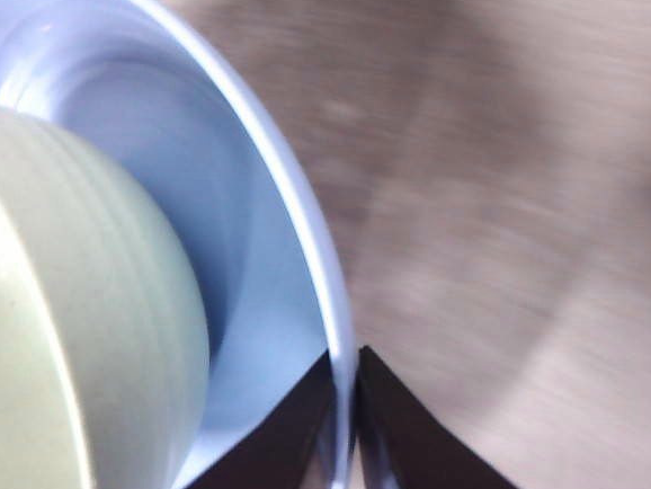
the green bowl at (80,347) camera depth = 9.1 cm
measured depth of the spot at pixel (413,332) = 17.6 cm
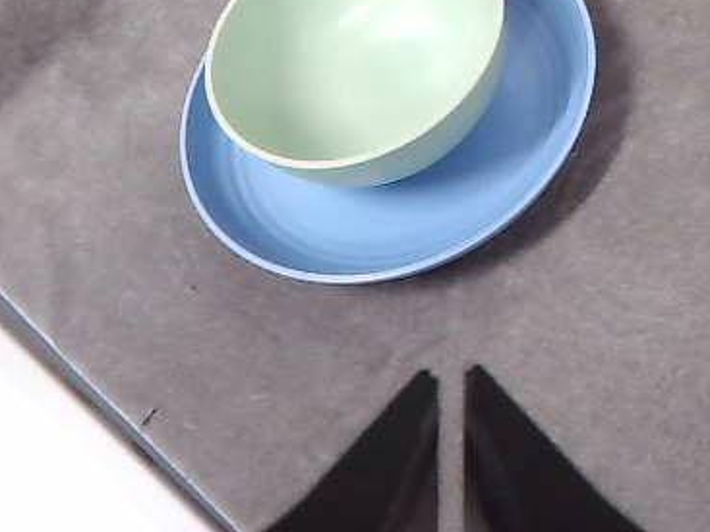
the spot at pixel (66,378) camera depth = 42.4 cm
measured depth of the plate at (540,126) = 37.6 cm
